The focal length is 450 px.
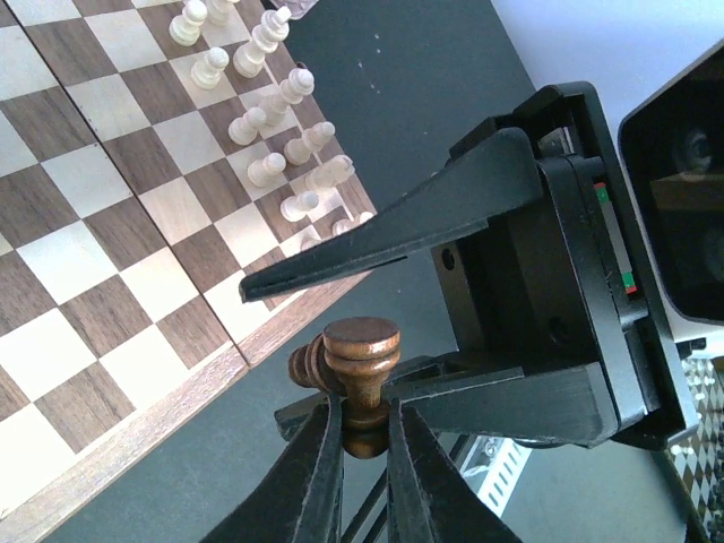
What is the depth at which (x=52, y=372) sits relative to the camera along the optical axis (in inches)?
7.81

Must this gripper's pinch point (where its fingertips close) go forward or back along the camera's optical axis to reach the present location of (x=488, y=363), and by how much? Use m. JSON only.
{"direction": "forward", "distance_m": 0.027}

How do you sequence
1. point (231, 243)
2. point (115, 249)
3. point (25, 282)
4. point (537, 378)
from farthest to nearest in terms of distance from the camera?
point (231, 243), point (115, 249), point (25, 282), point (537, 378)

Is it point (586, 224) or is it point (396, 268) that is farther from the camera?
point (396, 268)

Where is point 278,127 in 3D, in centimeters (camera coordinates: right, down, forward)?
(-5.6, -9.6, 29.0)

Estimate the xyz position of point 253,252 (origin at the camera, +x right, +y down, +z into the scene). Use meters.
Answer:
(-0.066, -0.013, 0.266)

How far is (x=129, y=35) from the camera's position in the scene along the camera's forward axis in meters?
0.240

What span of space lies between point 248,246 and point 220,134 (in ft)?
0.227

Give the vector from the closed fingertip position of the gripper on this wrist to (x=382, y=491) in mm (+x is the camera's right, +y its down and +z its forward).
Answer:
(13, 128, 232)

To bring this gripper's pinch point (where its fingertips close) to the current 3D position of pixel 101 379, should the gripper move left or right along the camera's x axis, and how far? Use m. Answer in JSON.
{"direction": "left", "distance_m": 0.126}

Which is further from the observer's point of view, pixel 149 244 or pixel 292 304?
pixel 292 304

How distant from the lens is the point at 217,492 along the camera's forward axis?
257mm

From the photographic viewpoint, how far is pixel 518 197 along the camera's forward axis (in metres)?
0.108

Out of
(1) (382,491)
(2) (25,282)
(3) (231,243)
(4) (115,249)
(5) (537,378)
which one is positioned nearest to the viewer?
(5) (537,378)

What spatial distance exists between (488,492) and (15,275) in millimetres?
385

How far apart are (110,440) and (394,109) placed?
1.074 feet

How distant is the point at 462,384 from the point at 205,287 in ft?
0.586

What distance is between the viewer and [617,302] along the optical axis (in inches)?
4.36

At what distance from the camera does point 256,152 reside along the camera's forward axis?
0.910 feet

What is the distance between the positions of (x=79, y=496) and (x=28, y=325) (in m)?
0.080

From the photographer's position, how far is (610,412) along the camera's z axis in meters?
0.107

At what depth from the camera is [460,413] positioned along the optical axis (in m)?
0.106

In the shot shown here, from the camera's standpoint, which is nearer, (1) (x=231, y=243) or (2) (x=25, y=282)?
(2) (x=25, y=282)

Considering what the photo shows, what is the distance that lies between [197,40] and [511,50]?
413 millimetres

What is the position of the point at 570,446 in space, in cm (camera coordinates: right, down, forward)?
(22.8, 18.9, 48.6)

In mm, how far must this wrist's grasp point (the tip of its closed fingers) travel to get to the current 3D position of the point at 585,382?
54

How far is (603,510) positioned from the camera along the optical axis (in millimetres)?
505
